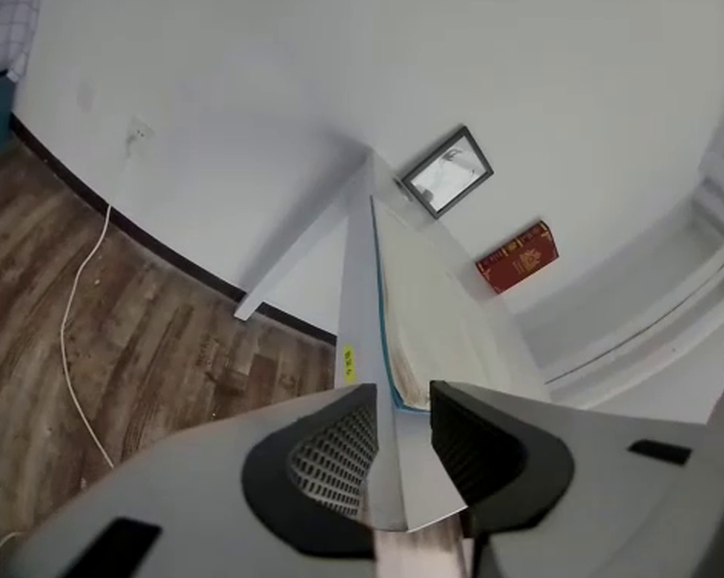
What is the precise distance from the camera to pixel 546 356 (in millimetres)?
1012

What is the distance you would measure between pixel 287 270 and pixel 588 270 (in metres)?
1.267

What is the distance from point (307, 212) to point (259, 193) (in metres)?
0.137

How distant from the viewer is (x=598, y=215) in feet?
1.860

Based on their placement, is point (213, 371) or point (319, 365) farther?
point (319, 365)

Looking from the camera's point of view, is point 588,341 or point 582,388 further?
point 588,341

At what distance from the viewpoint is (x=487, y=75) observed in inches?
13.26

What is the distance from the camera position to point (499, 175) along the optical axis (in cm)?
51.3

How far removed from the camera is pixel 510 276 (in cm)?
72.9

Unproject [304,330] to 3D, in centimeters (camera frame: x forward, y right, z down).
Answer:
(102.1, -25.3, 18.2)

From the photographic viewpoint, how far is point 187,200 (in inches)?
22.89

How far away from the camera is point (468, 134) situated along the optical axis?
1.430 feet

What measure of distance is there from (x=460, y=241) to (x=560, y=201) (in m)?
0.371

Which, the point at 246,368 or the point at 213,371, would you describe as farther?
the point at 246,368

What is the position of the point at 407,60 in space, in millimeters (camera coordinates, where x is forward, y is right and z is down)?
(337, 75, -465)

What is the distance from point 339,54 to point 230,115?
0.279 meters

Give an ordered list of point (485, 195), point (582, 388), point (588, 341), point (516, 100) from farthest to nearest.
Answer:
point (588, 341) > point (582, 388) > point (485, 195) > point (516, 100)

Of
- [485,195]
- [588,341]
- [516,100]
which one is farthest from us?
[588,341]

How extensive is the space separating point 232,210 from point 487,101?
722 mm

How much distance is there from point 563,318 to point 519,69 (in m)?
1.247

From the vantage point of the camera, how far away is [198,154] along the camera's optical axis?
48.8 centimetres

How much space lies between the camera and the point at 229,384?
29.55 inches

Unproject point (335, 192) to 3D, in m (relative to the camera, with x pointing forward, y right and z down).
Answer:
(0.570, -0.074, -0.248)
